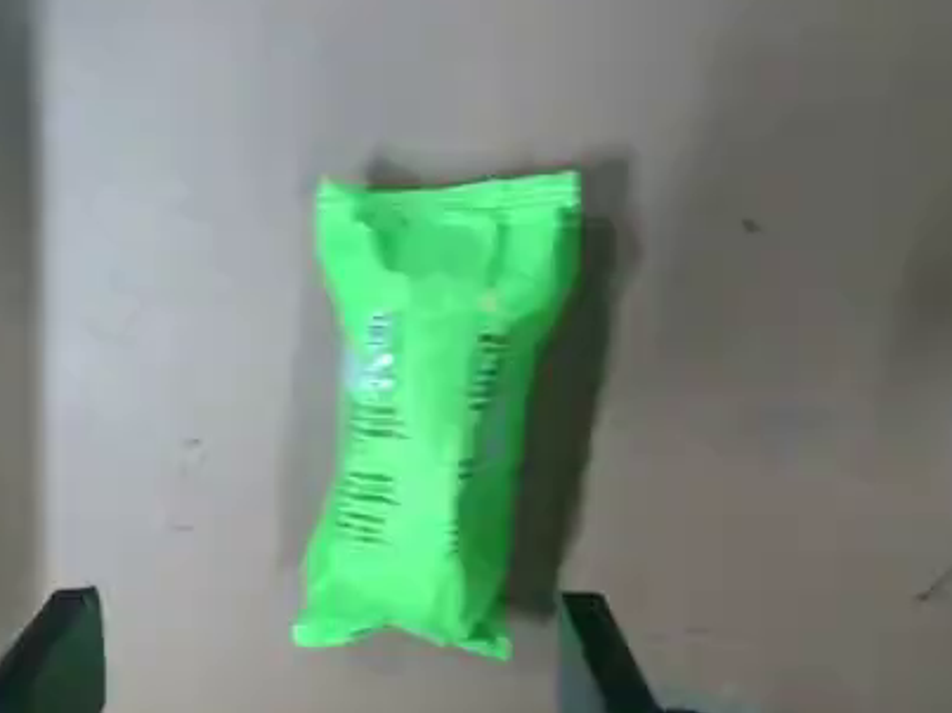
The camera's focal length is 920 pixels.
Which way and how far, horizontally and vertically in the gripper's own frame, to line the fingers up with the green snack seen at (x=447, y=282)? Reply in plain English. Aligning the claw with the green snack seen at (x=447, y=282) in the gripper's frame takes 21 millimeters right and 52 millimeters up.
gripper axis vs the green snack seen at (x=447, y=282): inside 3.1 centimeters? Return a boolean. False
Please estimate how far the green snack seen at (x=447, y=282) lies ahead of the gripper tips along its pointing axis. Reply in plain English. The axial distance from the jaws to the green snack seen at (x=447, y=282) is 46 millimeters.
